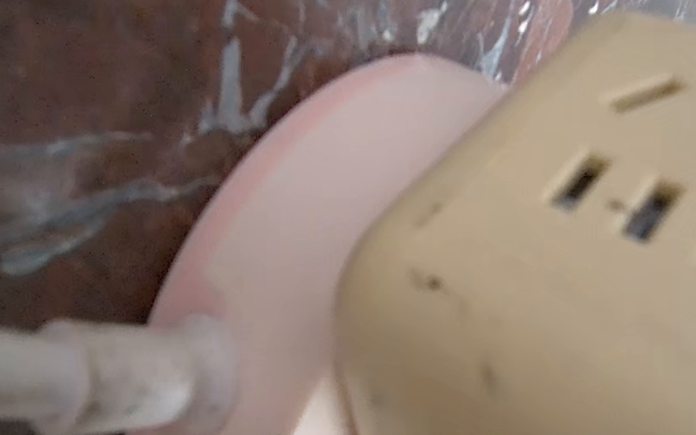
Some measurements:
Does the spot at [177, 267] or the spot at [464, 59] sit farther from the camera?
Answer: spot at [464, 59]
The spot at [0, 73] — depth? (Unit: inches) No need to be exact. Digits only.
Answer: 2
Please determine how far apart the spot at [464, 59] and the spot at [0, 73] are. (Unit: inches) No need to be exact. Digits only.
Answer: 3
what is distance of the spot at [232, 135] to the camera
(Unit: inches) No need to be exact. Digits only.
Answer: 3
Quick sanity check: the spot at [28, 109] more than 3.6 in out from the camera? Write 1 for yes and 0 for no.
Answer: 0
